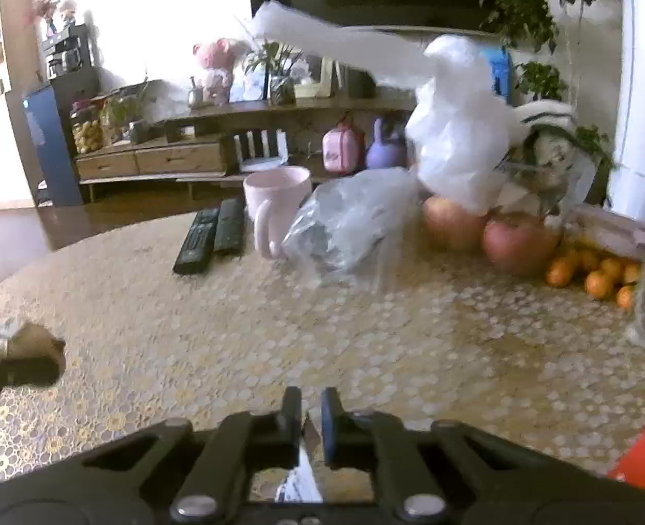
Prompt: Compare the figurine located at (32, 344) with the point at (582, 36): which one is closer to the camera?
a: the point at (582, 36) b: the figurine located at (32, 344)
Response: b

Prompt: What distance is there between the figurine located at (32, 344) and the white bag located at (462, 131)?
a: 375 millimeters b: 102 millimeters c: 157 millimeters d: 243 millimeters
Response: a

Prompt: Quick one: depth of the white bag located at (462, 131)?
a: 325 millimeters b: 515 millimeters
Response: a

Prompt: What's farther from the viewpoint: the point at (150, 288) or the point at (518, 169)?
a: the point at (518, 169) b: the point at (150, 288)
Response: b

Prompt: Can you measure the point at (317, 12) to the point at (340, 195)?
a: 410 millimeters b: 1538 millimeters c: 212 millimeters d: 794 millimeters
Response: b

